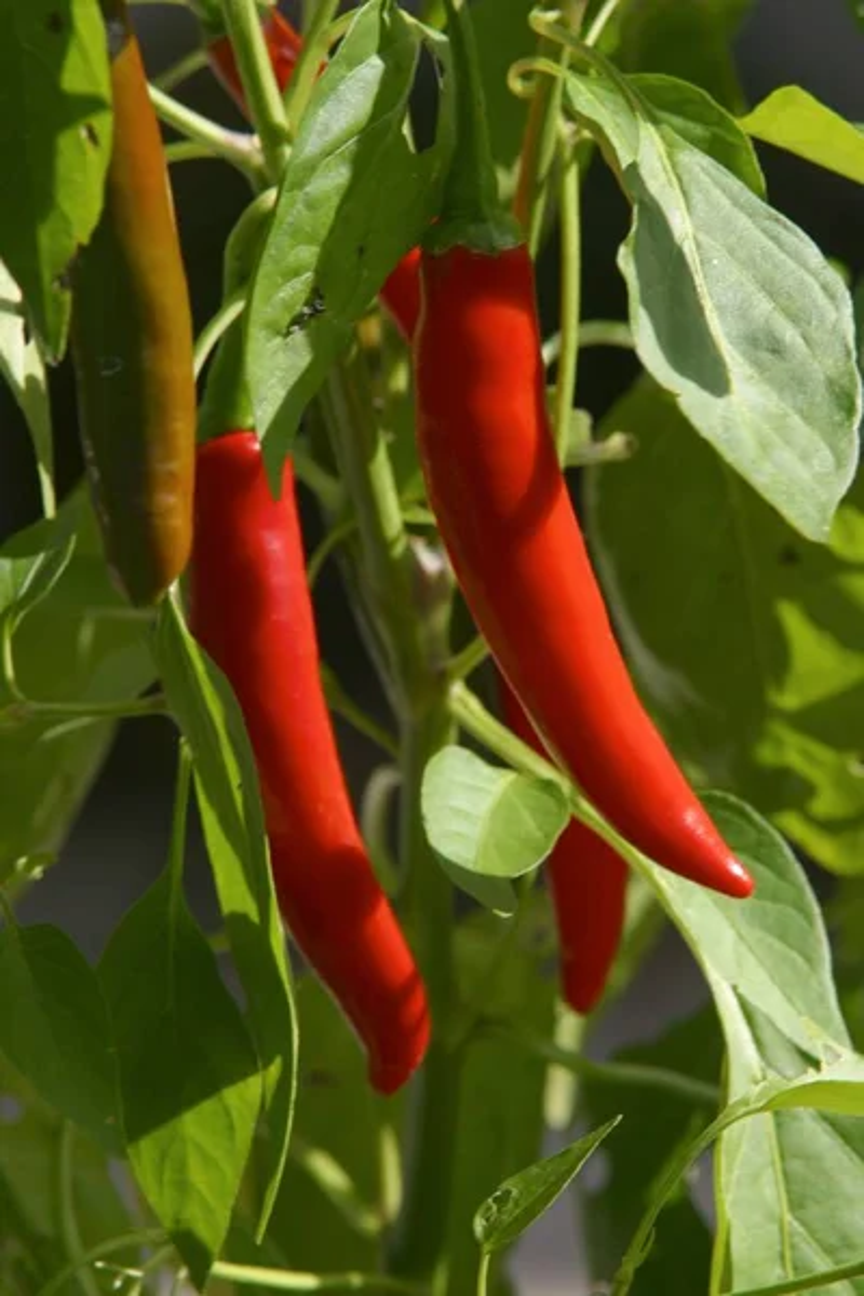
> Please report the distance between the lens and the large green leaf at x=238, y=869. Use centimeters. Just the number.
46.2
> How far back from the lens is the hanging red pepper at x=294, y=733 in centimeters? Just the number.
49.4
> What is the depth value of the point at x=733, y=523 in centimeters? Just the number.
62.2
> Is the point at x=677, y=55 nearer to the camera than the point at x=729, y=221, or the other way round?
point at x=729, y=221
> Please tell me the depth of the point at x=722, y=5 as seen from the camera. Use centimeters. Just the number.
60.9
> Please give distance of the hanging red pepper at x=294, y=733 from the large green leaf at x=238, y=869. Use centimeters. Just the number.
3.7
